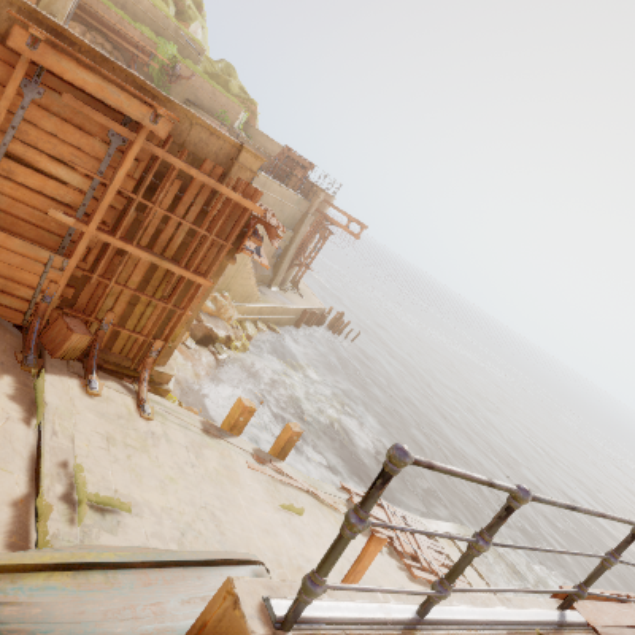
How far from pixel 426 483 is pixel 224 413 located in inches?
505

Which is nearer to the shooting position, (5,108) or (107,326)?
(5,108)

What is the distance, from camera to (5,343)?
832cm

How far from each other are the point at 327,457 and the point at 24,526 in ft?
53.4

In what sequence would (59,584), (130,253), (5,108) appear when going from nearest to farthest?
(59,584) < (5,108) < (130,253)

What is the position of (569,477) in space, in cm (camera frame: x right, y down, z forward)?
(2341, 1498, 5134)

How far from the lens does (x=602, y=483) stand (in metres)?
59.8

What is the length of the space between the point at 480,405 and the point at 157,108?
178 ft

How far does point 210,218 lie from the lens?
986 centimetres

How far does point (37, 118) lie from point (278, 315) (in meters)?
23.0

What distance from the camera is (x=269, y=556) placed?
952 centimetres

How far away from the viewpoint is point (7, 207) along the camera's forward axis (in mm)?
8220

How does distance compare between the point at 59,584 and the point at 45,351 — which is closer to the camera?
the point at 59,584

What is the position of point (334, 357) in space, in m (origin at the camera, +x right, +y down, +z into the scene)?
(1.01, 2.87, 37.30)

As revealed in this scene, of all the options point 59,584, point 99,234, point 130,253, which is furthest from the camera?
point 130,253

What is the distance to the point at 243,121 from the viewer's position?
110ft

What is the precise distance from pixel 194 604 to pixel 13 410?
4.01 metres

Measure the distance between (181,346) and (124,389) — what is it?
9.45 m

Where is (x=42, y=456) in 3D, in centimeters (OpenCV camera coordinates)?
(-391, 196, 687)

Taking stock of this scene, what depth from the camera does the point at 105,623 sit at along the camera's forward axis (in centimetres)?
444

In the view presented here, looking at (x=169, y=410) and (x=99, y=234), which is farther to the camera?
(x=169, y=410)

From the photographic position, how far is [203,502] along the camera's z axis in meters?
9.24

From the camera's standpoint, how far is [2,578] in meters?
4.04
